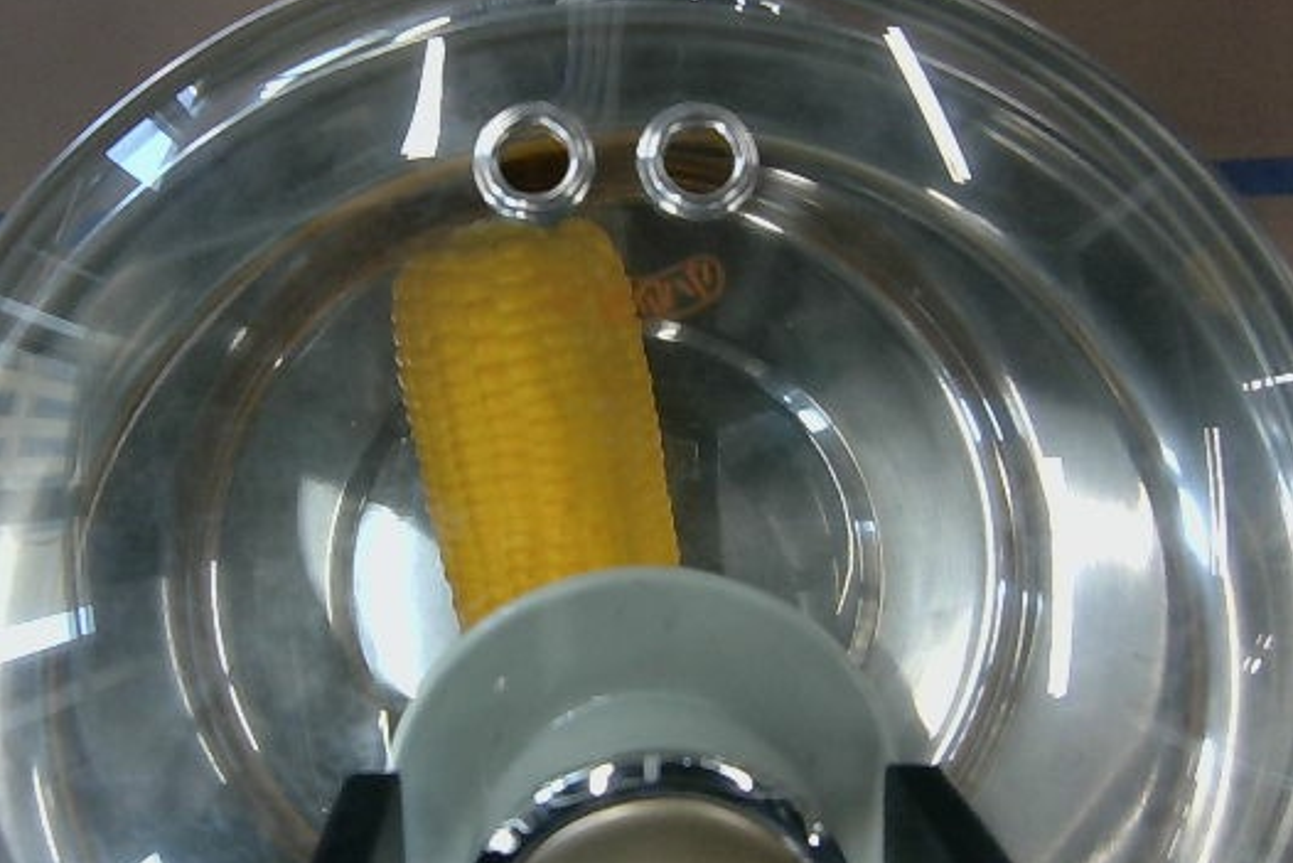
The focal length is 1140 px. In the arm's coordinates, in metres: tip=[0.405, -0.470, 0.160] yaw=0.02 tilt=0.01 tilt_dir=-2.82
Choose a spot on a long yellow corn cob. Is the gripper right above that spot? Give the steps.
Long yellow corn cob: pixel (517, 330)
Where the gripper would land: (640, 818)
Gap right in the picture: about -0.019 m
Gap up in the picture: about 0.065 m
Picture right, in the arm's axes = (cos(yaw), sin(yaw)) = (cos(0.02), sin(0.02)) = (1.000, 0.020)
Picture up, in the arm's axes = (-sin(yaw), cos(yaw)) = (-0.020, 1.000)
Move = gap right * picture right + gap up * picture up = -0.019 * (1.000, 0.020) + 0.065 * (-0.020, 1.000) = (-0.020, 0.065) m
New position = tip + move = (0.405, -0.470) + (-0.020, 0.065) = (0.385, -0.405) m
Length of the move = sqrt((-0.020)^2 + 0.065^2) = 0.068 m
Lined up (within 0.02 m)? 0.068 >= 0.02, so no
